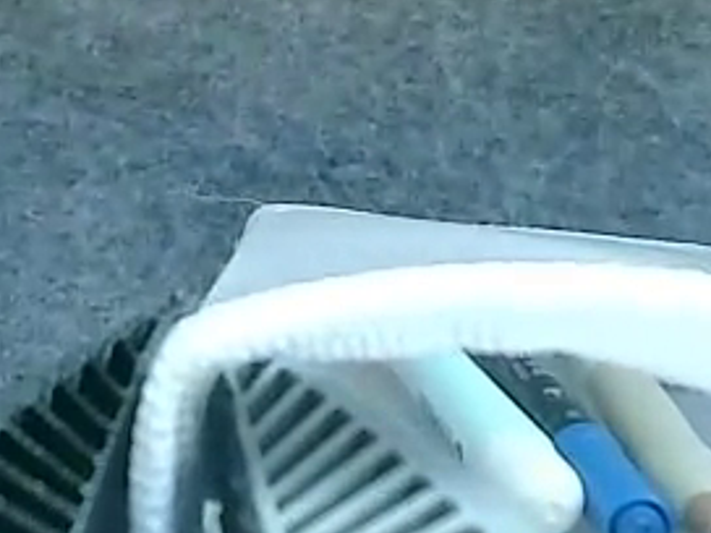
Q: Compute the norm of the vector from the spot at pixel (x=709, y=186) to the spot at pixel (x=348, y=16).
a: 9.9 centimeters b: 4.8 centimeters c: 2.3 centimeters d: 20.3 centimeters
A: a
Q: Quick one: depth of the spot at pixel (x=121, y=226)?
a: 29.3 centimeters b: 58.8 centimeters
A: a
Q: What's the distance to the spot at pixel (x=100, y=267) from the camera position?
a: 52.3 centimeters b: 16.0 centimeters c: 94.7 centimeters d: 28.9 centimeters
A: d
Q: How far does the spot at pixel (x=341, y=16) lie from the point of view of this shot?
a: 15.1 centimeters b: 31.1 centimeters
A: b
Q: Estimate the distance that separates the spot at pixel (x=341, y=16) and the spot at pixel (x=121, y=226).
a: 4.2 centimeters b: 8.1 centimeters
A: b
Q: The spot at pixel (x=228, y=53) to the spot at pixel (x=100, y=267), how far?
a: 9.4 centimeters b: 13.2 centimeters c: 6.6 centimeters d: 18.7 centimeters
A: c
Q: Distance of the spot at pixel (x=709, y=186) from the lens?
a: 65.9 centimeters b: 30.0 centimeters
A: b
